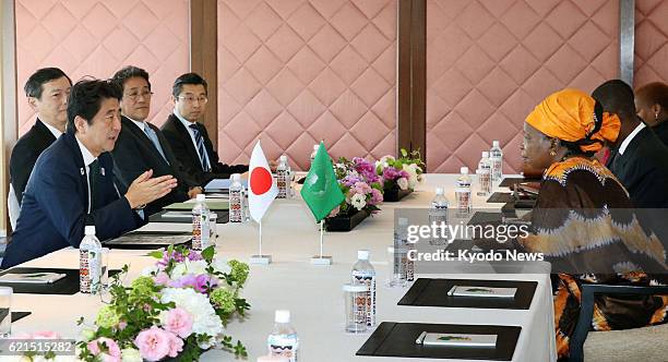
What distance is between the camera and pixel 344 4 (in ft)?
26.6

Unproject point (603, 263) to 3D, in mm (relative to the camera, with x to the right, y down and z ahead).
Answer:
(909, 279, 3561)

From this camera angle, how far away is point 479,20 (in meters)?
7.93

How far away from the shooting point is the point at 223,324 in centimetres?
264

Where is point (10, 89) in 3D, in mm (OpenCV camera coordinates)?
(-2640, -744, 8594)

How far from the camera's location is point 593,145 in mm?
3740

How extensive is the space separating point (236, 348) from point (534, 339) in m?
0.91

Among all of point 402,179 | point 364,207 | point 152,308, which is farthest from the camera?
point 402,179

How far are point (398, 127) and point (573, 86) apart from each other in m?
1.35

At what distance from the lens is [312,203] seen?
13.1 feet

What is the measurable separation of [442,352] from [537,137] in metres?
1.56

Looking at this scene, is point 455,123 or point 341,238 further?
point 455,123

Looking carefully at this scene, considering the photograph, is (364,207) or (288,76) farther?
(288,76)

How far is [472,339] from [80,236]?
6.43 ft

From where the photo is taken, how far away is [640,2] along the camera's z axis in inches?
302

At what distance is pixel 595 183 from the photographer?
3.62 meters

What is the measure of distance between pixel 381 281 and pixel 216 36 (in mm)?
5208

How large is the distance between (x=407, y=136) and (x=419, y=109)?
233 mm

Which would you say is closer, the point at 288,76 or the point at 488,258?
the point at 488,258

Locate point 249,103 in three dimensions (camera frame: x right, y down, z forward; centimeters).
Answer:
(-67, -62, 834)

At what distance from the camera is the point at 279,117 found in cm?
833

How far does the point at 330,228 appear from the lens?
15.0ft

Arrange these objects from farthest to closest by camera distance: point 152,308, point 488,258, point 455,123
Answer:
point 455,123 > point 488,258 > point 152,308
